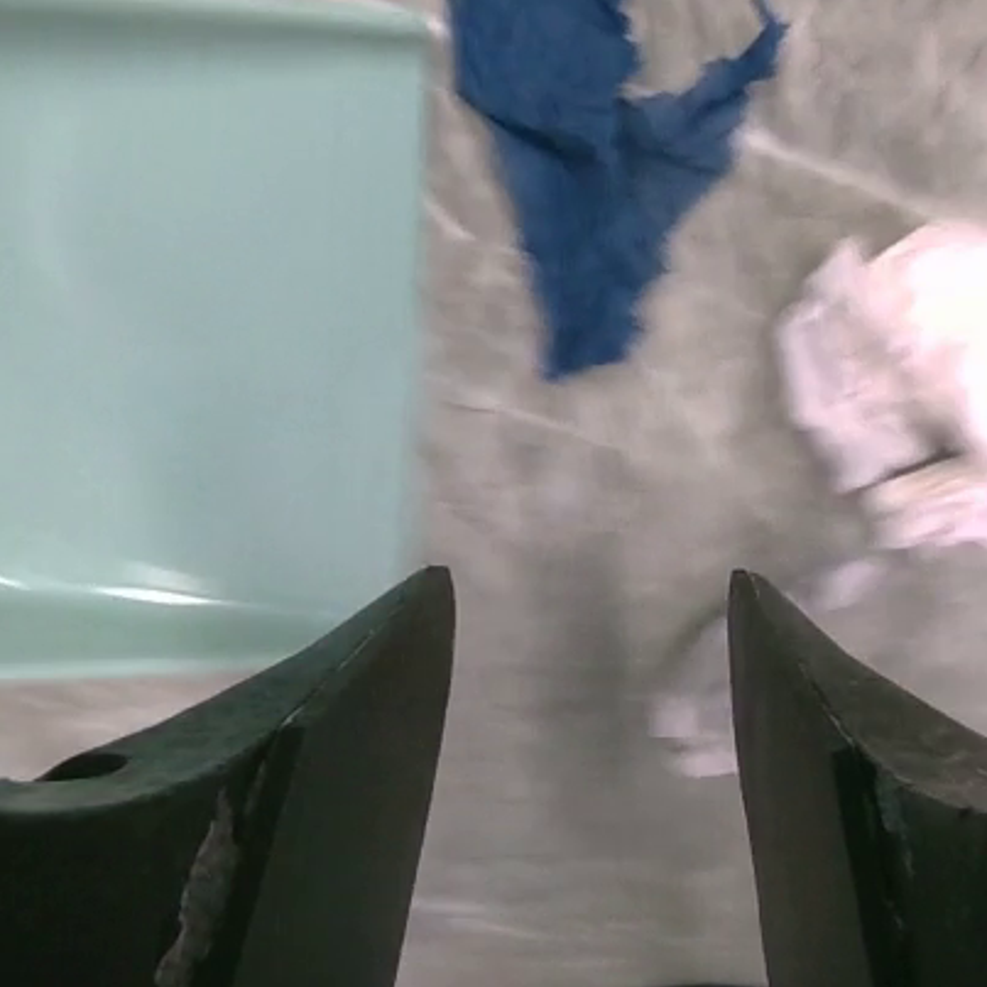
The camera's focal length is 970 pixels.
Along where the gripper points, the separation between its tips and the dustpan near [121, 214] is 8cm.
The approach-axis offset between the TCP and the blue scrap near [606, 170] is 9cm.
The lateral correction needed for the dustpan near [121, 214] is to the left.
